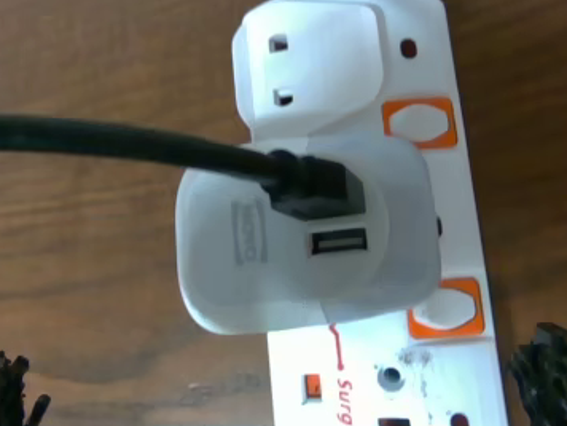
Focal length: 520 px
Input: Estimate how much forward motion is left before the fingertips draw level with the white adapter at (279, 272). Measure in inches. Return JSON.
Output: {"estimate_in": 1.4}
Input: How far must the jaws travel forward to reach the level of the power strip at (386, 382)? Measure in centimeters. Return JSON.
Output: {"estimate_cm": 4.0}
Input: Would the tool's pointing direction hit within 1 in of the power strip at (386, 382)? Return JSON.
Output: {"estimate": false}
